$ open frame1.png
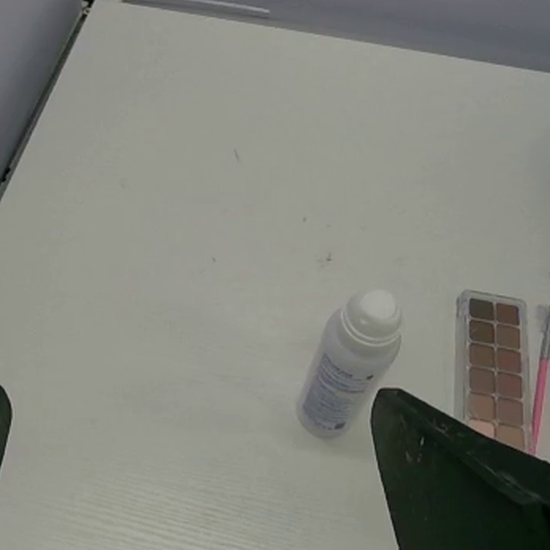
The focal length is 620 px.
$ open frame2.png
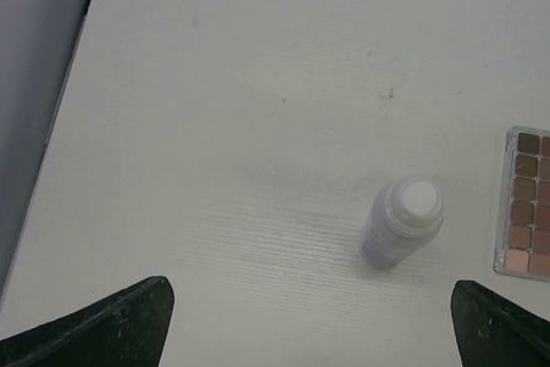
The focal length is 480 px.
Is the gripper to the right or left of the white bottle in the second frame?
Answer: left
